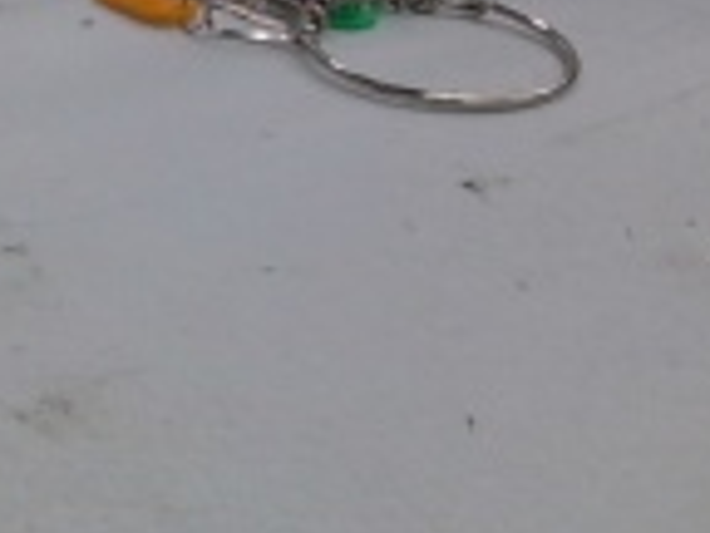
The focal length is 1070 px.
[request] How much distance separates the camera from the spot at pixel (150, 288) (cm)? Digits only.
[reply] 21.8
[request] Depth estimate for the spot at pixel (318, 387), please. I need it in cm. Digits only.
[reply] 19.7
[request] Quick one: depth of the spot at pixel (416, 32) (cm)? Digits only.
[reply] 36.2
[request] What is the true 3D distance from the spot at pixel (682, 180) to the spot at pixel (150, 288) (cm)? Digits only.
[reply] 14.3
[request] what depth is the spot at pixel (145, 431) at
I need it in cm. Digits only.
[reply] 18.2
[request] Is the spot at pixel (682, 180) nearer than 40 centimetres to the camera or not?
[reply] yes
